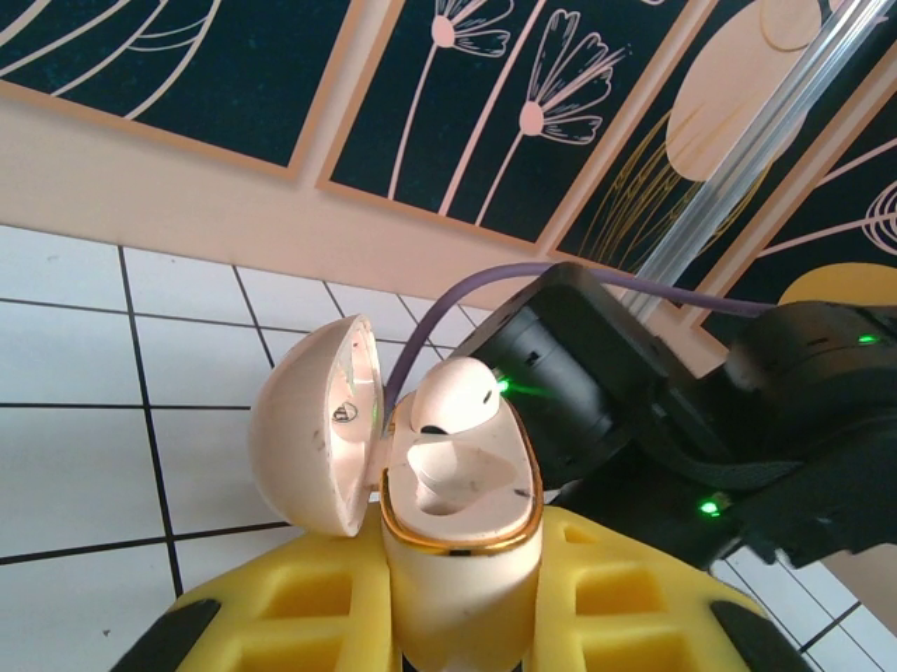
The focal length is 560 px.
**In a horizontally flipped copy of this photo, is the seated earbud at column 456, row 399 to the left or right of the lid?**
Left

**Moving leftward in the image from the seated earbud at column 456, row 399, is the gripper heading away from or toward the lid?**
Toward

